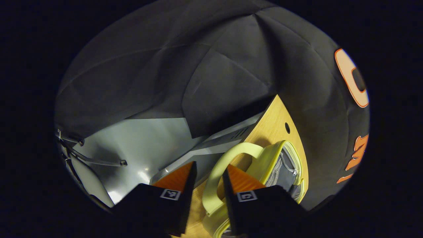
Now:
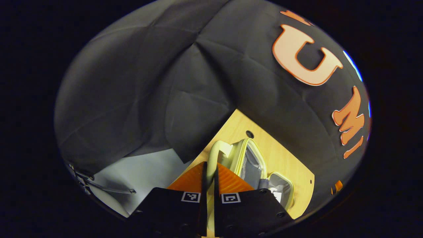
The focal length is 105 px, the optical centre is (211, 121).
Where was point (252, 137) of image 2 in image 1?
[289, 132]
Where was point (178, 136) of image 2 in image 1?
[198, 106]
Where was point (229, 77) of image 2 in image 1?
[286, 56]
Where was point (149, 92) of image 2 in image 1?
[183, 43]
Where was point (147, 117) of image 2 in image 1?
[169, 75]
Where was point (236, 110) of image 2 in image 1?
[277, 96]
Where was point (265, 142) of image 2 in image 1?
[296, 142]
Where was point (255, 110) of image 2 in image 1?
[298, 103]
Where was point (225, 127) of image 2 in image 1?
[269, 111]
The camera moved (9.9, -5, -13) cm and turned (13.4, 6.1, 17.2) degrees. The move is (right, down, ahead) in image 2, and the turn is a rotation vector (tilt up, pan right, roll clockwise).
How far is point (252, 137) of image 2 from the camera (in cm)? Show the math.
Same point in image 1: (289, 132)
Lens distortion: too large to triangulate
Depth by eye ~ 55.1 cm
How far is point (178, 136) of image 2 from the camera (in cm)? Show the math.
Same point in image 1: (198, 106)
Lens distortion: small
Corrected for the turn = (198, 106) rotated by (-13.4, -6.1, -17.2) degrees = (186, 137)
Parallax in x = 186 - 178 = 8 px, too small to triangulate
Depth by eye ~ 84.3 cm
